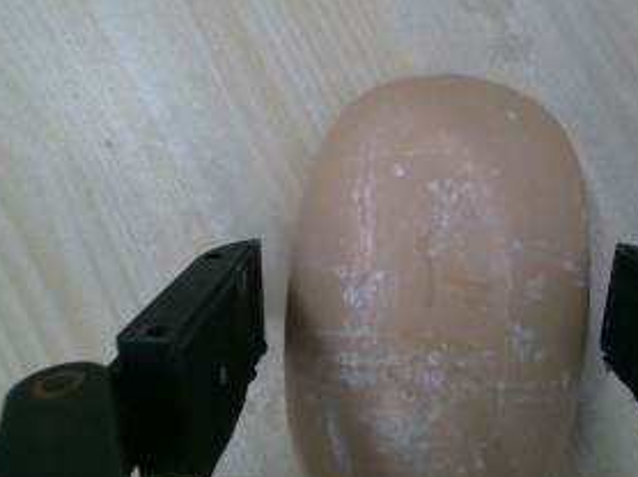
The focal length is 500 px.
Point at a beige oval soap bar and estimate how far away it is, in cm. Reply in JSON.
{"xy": [437, 296], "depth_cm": 8.6}
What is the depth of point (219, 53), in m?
0.114
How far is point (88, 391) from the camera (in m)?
0.060
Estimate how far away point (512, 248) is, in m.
0.086
